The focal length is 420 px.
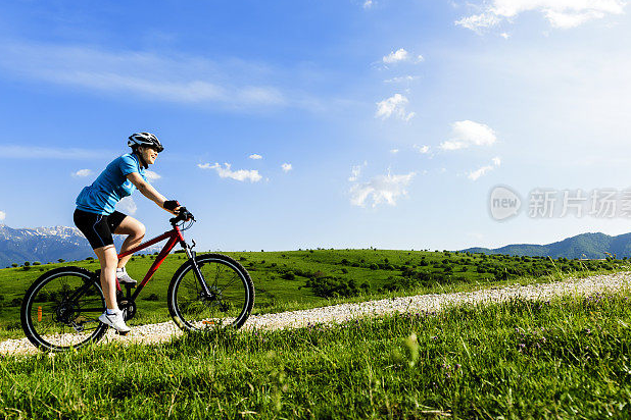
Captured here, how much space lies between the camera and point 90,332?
8635 mm

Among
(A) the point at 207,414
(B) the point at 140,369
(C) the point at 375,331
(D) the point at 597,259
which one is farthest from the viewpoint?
(D) the point at 597,259

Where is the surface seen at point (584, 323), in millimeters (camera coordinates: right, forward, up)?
(3092, 4908, -1316)

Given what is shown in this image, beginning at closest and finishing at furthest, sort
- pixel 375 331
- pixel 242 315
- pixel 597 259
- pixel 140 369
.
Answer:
pixel 140 369
pixel 375 331
pixel 242 315
pixel 597 259

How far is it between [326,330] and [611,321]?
3.81 m

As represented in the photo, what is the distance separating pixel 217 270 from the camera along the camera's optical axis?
8.45m

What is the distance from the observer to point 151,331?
40.8 ft

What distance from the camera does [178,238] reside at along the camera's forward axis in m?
8.30

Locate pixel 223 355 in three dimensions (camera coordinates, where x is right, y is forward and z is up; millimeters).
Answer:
(-1178, 5332, -1852)

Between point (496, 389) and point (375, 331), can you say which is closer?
point (496, 389)

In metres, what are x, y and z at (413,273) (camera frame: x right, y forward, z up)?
(15.65, 68.14, -10.37)

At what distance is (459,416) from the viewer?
315cm

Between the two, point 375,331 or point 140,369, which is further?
point 375,331

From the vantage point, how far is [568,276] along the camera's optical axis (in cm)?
2123

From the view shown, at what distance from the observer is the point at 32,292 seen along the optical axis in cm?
797

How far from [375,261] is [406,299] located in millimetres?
61500

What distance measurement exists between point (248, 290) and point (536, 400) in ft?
19.6

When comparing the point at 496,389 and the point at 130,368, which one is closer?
the point at 496,389

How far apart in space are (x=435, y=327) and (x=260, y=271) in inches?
2309

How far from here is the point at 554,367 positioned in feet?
12.1

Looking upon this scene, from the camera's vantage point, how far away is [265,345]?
6.24 metres

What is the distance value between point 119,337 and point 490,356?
28.2ft

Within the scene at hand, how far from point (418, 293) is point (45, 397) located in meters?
16.5
